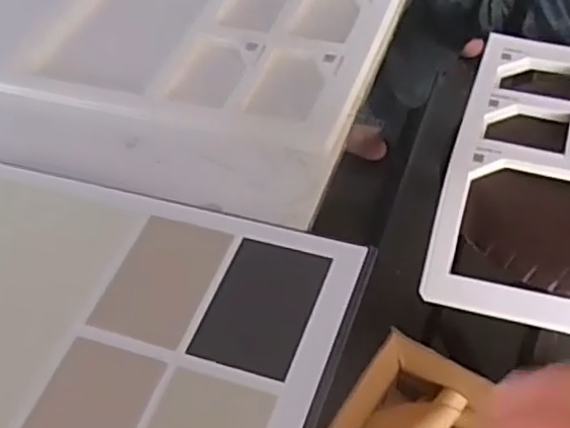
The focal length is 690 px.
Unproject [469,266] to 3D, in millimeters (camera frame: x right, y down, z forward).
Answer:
(195, 56, 718)

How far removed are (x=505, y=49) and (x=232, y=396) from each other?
57.6 cm

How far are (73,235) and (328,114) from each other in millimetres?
254

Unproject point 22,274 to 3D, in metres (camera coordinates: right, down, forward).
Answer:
(-0.213, 0.049, 0.581)

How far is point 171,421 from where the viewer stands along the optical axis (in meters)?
0.489

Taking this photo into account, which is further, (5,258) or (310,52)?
(310,52)

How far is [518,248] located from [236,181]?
11.92 inches

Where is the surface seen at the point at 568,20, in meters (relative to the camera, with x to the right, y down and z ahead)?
(0.387, -0.264, 0.912)

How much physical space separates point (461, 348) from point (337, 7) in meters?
0.576

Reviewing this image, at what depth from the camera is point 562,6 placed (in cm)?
91.1

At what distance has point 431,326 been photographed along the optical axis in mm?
1206

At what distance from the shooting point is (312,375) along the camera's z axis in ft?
1.618

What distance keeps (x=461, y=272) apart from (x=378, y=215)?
1.987ft

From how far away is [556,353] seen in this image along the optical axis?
794 mm

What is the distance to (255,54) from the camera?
28.20 inches

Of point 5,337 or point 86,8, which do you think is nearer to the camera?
point 5,337

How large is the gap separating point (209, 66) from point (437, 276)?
32.4 centimetres

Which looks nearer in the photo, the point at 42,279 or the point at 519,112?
the point at 42,279

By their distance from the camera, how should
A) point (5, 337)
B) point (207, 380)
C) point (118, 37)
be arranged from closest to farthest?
point (207, 380) < point (5, 337) < point (118, 37)

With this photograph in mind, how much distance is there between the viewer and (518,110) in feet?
2.637

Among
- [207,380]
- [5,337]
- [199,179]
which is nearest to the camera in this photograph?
[207,380]

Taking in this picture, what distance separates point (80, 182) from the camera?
1.993ft

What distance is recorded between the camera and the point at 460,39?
44.09 inches
